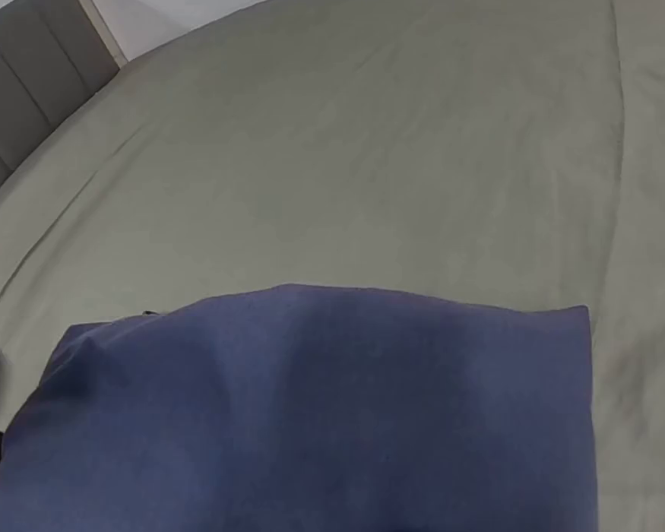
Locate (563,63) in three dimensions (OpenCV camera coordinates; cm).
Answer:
(17.4, -17.1, 29.4)

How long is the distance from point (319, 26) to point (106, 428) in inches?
22.18

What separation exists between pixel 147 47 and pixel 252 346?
1.276 metres

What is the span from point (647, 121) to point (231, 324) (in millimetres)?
266

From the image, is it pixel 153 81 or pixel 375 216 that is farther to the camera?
pixel 153 81

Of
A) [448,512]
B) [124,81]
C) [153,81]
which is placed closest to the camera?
[448,512]

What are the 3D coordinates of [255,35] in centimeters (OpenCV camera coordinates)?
(-12.7, -37.4, 64.2)

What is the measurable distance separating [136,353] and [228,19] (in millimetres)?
988

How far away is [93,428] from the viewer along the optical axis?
5.82 inches

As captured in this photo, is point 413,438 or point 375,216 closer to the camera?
point 413,438

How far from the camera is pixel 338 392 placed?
13.0cm

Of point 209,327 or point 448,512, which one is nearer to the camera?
point 448,512

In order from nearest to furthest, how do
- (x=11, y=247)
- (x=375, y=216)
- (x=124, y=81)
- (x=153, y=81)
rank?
1. (x=375, y=216)
2. (x=11, y=247)
3. (x=153, y=81)
4. (x=124, y=81)

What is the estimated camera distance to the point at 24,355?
0.261 meters

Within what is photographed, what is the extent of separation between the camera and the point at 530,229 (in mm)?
184

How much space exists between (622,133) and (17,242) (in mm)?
574

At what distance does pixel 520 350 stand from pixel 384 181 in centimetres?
14.3

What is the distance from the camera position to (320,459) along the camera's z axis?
122 millimetres

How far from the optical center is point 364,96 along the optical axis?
329mm

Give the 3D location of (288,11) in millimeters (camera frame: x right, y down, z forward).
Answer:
(-89, -473, 723)

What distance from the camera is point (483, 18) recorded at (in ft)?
1.350

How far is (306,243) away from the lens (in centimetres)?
22.4

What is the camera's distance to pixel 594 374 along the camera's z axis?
5.06 inches
